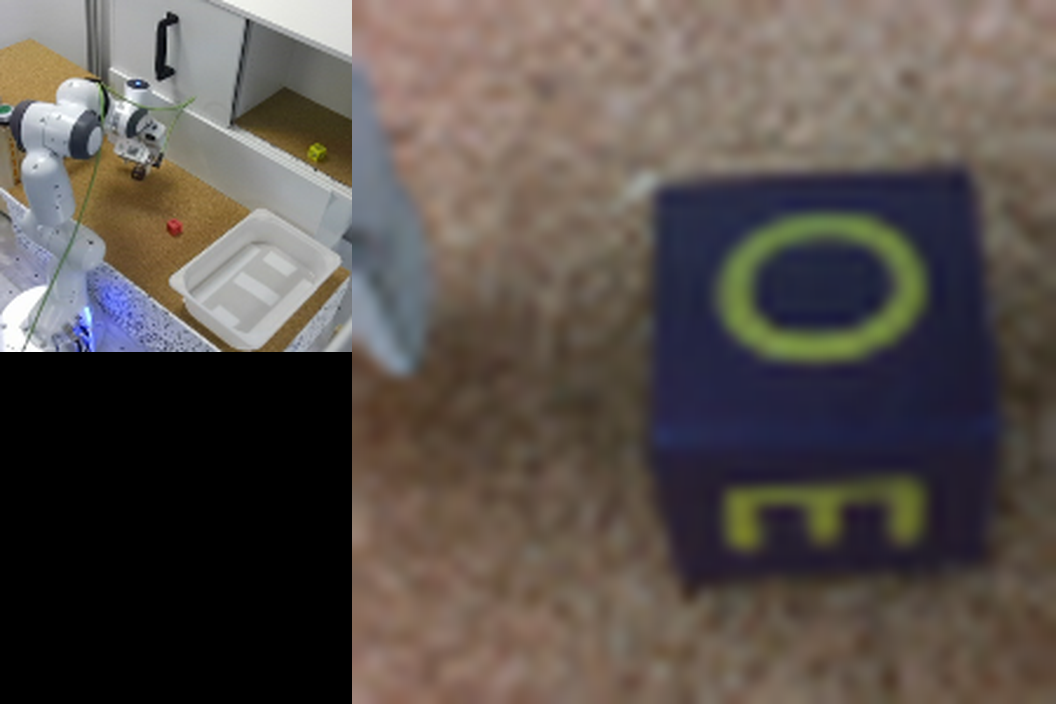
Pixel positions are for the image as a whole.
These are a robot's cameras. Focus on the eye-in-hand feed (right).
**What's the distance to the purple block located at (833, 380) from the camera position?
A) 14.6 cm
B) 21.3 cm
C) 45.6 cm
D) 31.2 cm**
A

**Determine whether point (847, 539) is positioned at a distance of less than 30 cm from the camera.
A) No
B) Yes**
B

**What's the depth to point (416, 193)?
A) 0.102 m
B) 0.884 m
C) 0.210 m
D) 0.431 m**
C

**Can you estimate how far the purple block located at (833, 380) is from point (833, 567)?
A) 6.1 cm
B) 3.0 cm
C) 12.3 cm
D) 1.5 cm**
B

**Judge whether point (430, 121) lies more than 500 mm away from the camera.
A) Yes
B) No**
B

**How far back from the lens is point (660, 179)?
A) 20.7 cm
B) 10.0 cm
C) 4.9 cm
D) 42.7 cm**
A

